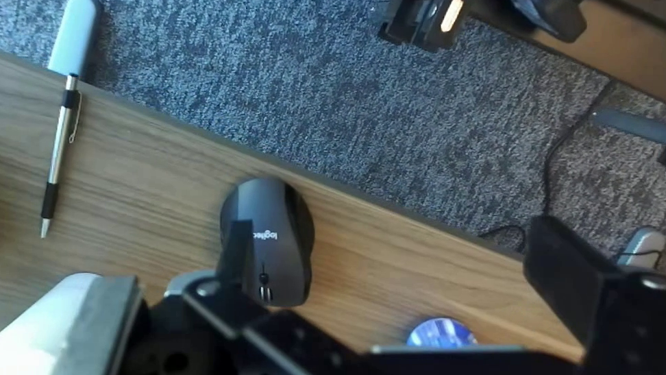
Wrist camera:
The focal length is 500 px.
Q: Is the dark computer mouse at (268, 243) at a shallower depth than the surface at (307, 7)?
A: Yes
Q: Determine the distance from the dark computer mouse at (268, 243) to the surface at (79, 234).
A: ~15.1 cm
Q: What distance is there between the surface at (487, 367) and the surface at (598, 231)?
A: Just about 127.8 cm.
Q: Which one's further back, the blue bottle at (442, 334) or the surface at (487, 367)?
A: The blue bottle at (442, 334) is farther.
